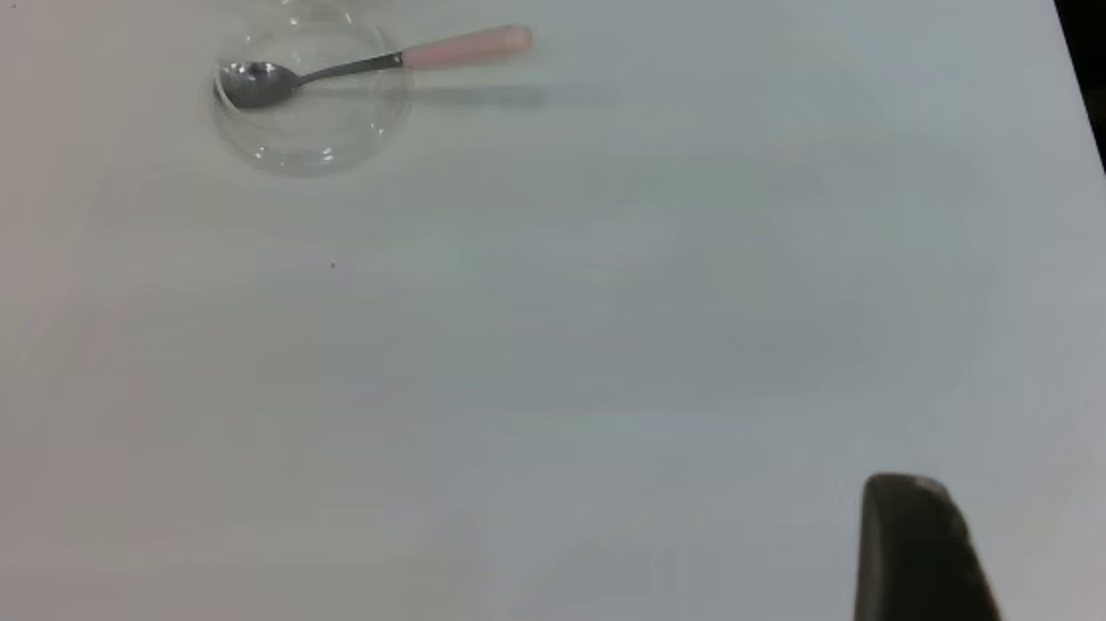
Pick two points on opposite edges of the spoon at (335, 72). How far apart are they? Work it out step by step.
Actual span ~ 13.8 cm
Edge pixels: (221, 88), (525, 48)
Span in pixels = sqrt((525 - 221)**2 + (88 - 48)**2) = 307 px
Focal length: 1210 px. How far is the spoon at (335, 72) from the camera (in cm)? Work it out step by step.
Distance = focal length * actual span / span in pixels = 1210 * 13.8 / 307 = 54.4 cm
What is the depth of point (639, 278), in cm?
51.5
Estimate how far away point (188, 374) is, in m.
0.489
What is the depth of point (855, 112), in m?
0.557
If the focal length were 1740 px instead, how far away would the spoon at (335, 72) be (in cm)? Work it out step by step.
Distance = focal length * actual span / span in pixels = 1740 * 13.8 / 307 = 78.2 cm
